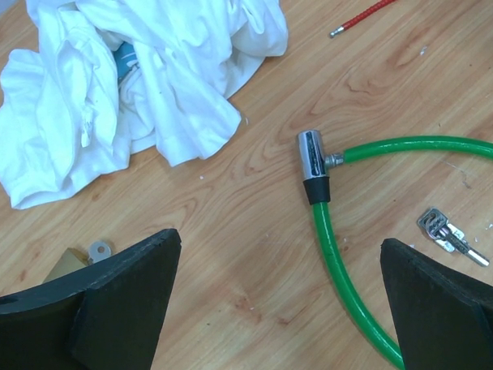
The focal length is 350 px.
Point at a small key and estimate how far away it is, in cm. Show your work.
Position in the image: (440, 230)
Endpoints: (424, 214), (479, 265)
Size in pixels = sqrt((479 - 424)**2 + (265 - 214)**2) = 75 px
Physical size ~ 5.4 cm
Depth = focal length * physical size / size in pixels = 350 * 5.4 / 75 = 25.2 cm
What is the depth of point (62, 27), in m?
0.264
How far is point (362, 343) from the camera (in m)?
0.262
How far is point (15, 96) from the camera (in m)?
0.335
